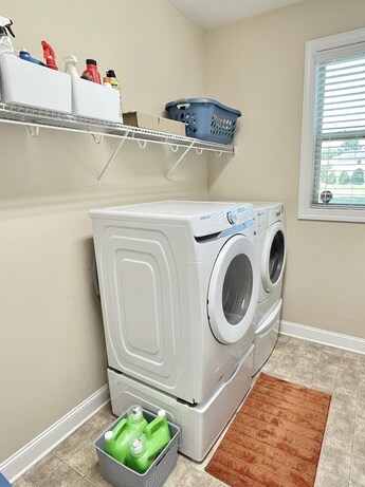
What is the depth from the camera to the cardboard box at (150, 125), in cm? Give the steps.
Edges: (122, 116), (185, 129)
Actual span parallel to the image plane ≈ 35.5 cm
Span in pixels = √((185 - 122)² + (129 - 116)²) = 64 px
Focal length ≈ 280 px
Distance = focal length × actual span / span in pixels = 280 × 35.5 / 64 = 155.3 cm
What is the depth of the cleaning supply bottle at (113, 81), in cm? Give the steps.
Edges: (113, 69), (113, 88)
Actual span parallel to the image plane ≈ 8.6 cm
Span in pixels = 88 - 69 = 19 px
Distance = focal length × actual span / span in pixels = 280 × 8.6 / 19 = 126.7 cm
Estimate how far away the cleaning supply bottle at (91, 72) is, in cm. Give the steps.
Edges: (91, 58), (91, 81)
Actual span parallel to the image plane ≈ 9.8 cm
Span in pixels = 81 - 58 = 23 px
Distance = focal length × actual span / span in pixels = 280 × 9.8 / 23 = 119.3 cm
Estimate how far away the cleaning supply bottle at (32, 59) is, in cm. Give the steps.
Edges: (18, 53), (46, 65)
Actual span parallel to the image plane ≈ 10.3 cm
Span in pixels = √((46 - 18)² + (65 - 53)²) = 30 px
Distance = focal length × actual span / span in pixels = 280 × 10.3 / 30 = 96.1 cm
